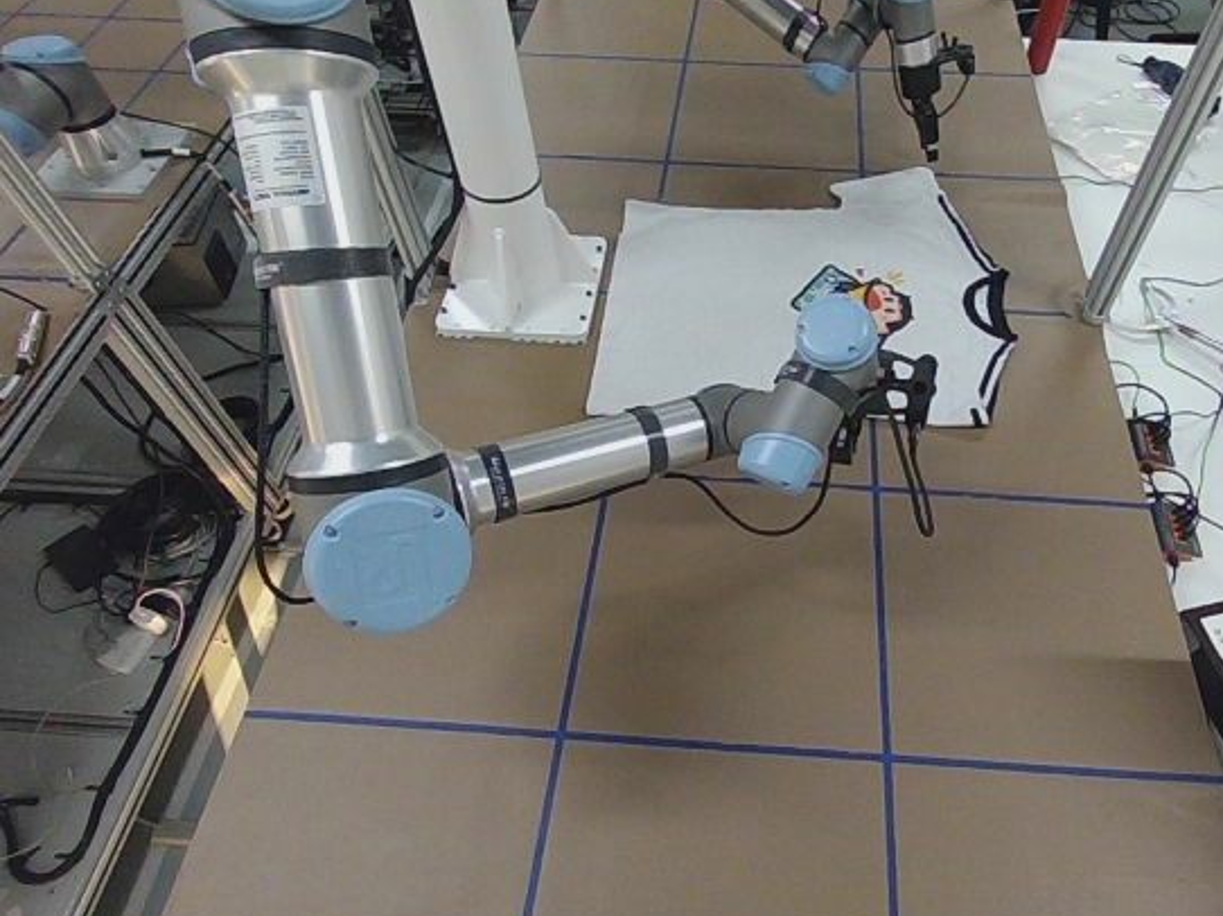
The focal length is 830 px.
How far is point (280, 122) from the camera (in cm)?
55.0
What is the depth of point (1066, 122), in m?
1.96
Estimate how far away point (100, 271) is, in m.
1.52
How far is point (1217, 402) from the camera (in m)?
1.47
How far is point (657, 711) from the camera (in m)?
1.04
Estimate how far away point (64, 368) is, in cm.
144.8
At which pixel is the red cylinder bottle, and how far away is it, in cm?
(1054, 10), 199.8 cm
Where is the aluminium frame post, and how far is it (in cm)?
(1176, 141), 115.8 cm
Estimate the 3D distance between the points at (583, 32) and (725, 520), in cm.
147.9
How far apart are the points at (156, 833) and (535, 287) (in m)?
1.41
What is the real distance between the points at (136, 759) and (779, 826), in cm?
148.8
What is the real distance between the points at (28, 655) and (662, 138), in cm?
181.3
